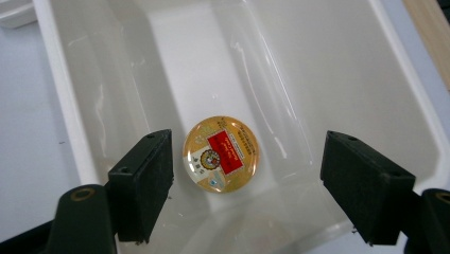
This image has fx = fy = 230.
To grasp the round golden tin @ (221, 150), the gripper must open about 6.8 cm.
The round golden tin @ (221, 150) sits 20.8 cm from the camera.
